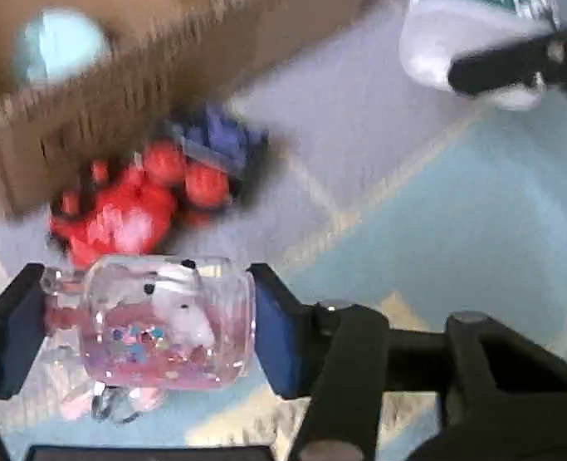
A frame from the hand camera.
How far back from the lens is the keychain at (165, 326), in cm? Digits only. 13.8
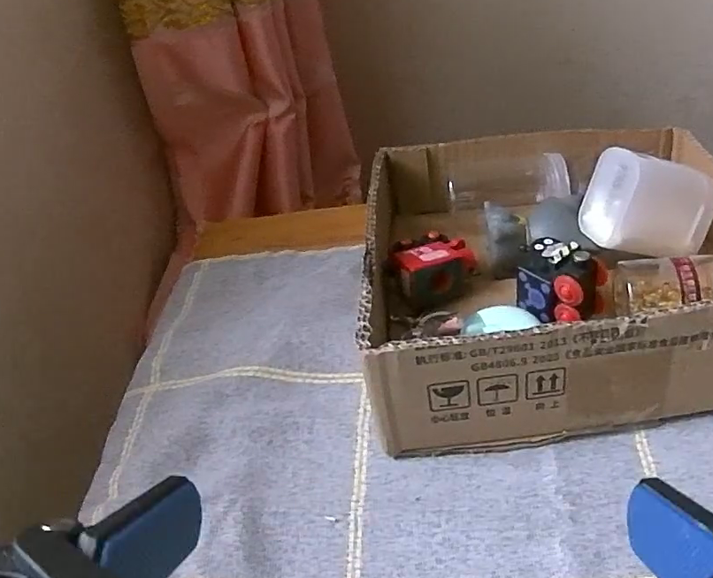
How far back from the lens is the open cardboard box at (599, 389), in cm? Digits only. 30.7
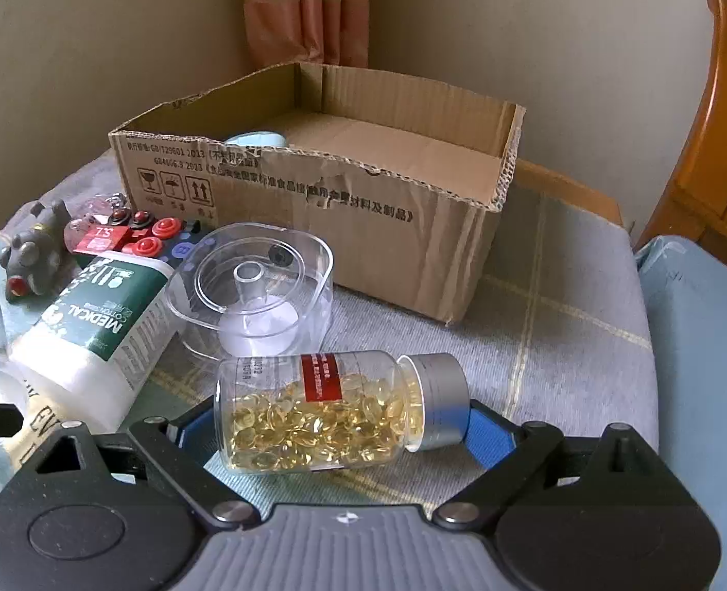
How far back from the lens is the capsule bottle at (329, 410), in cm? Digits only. 12.2
